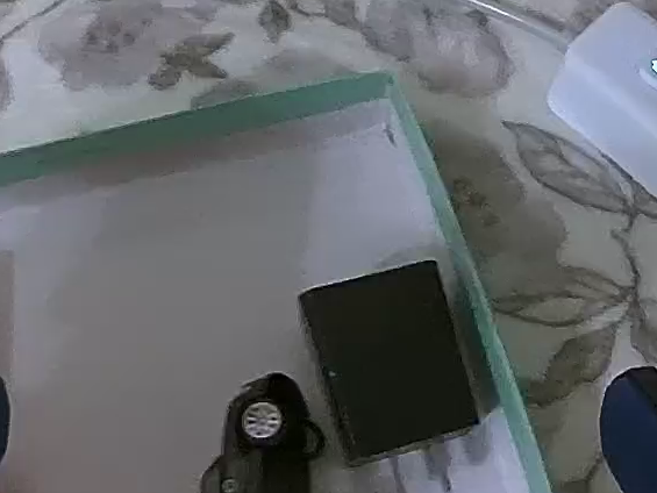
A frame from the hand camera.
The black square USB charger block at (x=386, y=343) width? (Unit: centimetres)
4.0 cm.
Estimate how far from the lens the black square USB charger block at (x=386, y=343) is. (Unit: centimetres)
19.6 cm.
